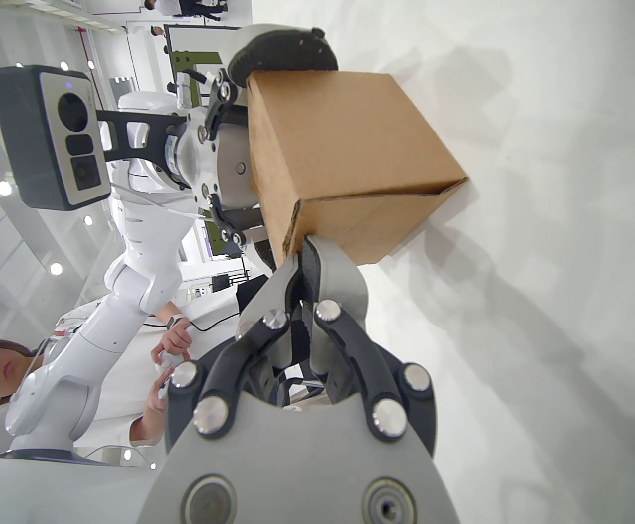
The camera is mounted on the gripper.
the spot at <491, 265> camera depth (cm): 9.8
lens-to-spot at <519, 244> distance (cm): 8.6
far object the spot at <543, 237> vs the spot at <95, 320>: spot at <95, 320>
